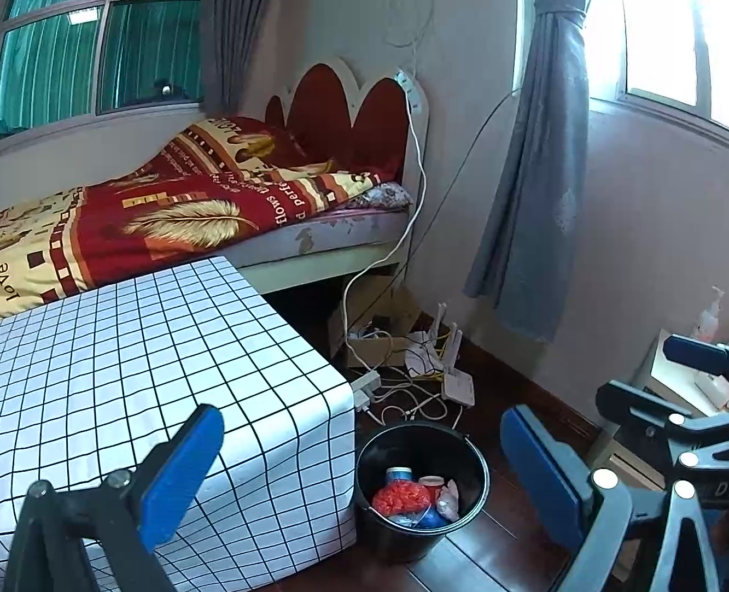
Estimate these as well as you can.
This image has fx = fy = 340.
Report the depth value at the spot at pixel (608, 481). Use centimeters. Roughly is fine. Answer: 6 centimetres
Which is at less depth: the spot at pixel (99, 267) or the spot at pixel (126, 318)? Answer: the spot at pixel (126, 318)
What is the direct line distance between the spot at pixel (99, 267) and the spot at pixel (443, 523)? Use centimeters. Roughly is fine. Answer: 89 centimetres
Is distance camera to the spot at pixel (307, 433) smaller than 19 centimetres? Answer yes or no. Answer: no
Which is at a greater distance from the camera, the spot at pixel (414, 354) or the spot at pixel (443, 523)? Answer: the spot at pixel (414, 354)
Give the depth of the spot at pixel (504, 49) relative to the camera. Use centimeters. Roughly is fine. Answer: 77 centimetres
